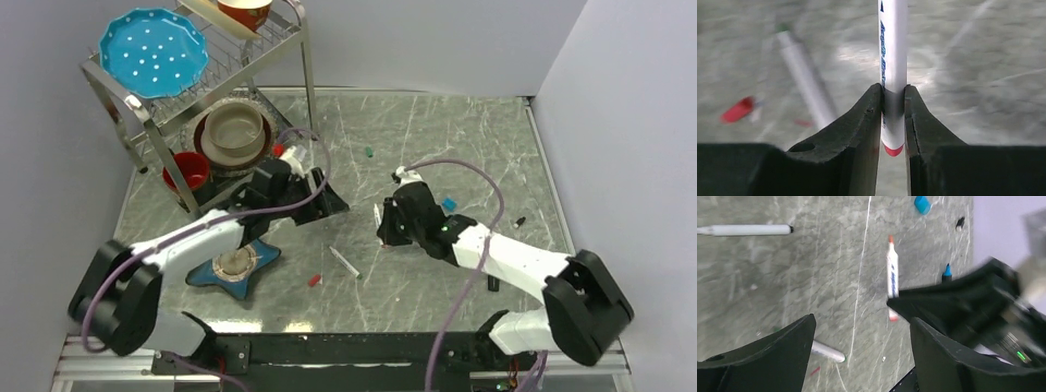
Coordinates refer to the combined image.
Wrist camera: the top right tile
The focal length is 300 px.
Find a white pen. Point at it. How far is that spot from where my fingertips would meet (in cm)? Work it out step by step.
Where the fingertips would meet: at (892, 93), depth ≈ 14.9 cm
White pen: at (893, 21), depth ≈ 12.7 cm
Forward = object depth − fingertip depth = 12.7 − 14.9 = -2.2 cm
Right of the fingertips ≈ 0.1 cm
Down from the fingertips ≈ -3.3 cm
Total distance = √(forward² + right² + down²) = √((-2.2)² + 0.1² + (-3.3)²) = 4.0 cm
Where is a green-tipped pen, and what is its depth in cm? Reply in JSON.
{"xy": [806, 77], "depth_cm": 23.4}
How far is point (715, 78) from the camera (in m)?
0.276
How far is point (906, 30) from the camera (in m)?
0.132
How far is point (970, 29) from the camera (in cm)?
19.5
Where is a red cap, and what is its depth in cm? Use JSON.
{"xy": [738, 109], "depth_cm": 26.1}
